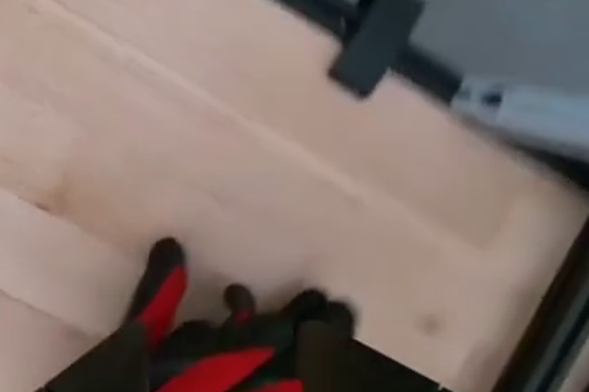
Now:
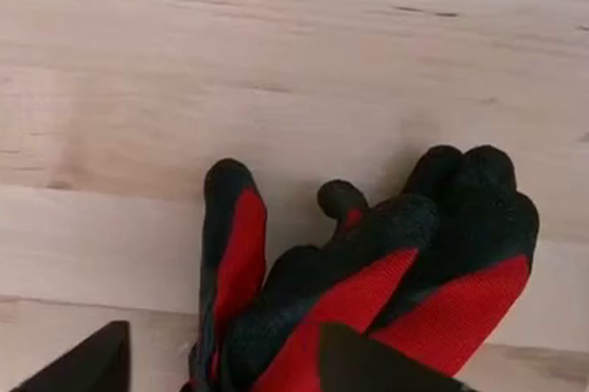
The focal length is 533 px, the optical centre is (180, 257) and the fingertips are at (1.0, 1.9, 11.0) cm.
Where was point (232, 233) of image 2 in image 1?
[157, 294]
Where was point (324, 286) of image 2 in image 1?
[205, 353]
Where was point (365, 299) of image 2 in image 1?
[229, 371]
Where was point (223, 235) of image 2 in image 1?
[151, 293]
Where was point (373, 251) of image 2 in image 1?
[247, 342]
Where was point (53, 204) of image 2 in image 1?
[30, 217]
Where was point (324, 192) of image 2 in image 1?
[229, 291]
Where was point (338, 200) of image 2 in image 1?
[237, 300]
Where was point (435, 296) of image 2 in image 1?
[275, 385]
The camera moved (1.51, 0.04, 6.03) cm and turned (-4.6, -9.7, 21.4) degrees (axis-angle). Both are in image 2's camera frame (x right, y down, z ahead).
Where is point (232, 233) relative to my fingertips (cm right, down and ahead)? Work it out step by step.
Same point in image 1: (157, 294)
Lens distortion: small
Corrected for the turn = (157, 294) rotated by (4.6, 9.7, -21.4) degrees = (253, 241)
Shift in x = 253 - 232 = 21 px
Pixels from centre = 253 - 180 = 73 px
Depth = (focal length * move right - pixels from centre * move ahead) / shift = (533 * 1.51 - 73 * 6.03) / 21 = (804.83 - 440.19) / 21 = 364.64 / 21 = 17.4 cm
Right of the camera = (x - centre x) * depth / focal length = (232 - 180) * 17.4 / 533 = 1.7 cm
Down from the camera = (y - centre y) * depth / focal length = (233 - 257) * 17.4 / 533 = -0.8 cm
Offset = (right, down, depth) - fingertips = (1.7, -0.8, 17.4) - (1.0, 1.9, 11.0) = (0.7, -2.7, 6.4) cm
Would the fingertips close on that exact spot? no
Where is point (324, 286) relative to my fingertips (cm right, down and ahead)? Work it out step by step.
Same point in image 1: (205, 353)
Lens distortion: small
Corrected for the turn = (205, 353) rotated by (4.6, 9.7, -21.4) degrees = (321, 279)
Shift in y = 279 - 286 = -7 px, too small to triangulate
Estimated depth ~ 15.6 cm
Right of the camera = (x - centre x) * depth / focal length = (324 - 180) * 15.6 / 533 = 4.2 cm
Down from the camera = (y - centre y) * depth / focal length = (286 - 257) * 15.6 / 533 = 0.8 cm
Offset = (right, down, depth) - fingertips = (4.2, 0.8, 15.6) - (1.0, 1.9, 11.0) = (3.2, -1.1, 4.6) cm
Would the fingertips close on that exact spot? no
